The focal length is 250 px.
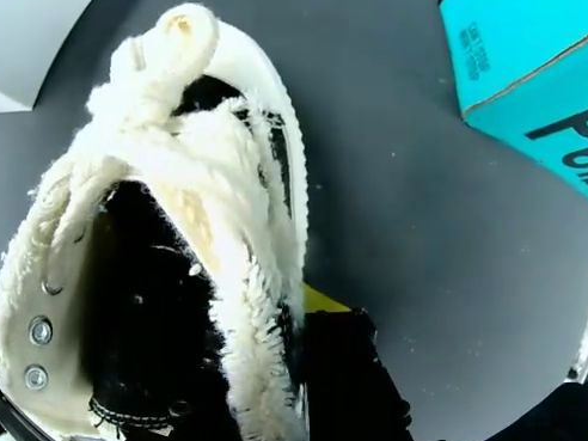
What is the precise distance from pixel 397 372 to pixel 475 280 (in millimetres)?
82

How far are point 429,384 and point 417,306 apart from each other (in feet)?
0.242

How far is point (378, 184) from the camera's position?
0.443 ft

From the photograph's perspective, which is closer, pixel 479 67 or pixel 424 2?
pixel 479 67

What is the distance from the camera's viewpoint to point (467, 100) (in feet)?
0.416

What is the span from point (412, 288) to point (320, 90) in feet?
0.426

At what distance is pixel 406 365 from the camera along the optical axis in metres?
0.137

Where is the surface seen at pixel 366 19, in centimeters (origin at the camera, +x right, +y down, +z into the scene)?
(5.4, -14.4, 13.5)

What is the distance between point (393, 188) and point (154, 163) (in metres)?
0.122

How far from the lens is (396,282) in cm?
13.6

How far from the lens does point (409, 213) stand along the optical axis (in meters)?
0.136

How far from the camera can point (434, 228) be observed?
137mm

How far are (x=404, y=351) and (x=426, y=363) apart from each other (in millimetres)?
26

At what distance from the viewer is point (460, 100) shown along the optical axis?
13.5 cm

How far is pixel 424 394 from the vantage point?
0.139m

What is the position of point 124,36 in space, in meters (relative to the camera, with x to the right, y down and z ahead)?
(-0.133, -0.139, 0.124)

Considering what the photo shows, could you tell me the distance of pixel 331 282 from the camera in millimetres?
133

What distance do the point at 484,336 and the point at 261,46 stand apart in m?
0.267

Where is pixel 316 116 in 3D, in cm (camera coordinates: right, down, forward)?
(1.2, -5.8, 13.3)

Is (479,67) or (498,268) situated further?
(498,268)

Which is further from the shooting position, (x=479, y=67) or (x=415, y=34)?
(x=415, y=34)
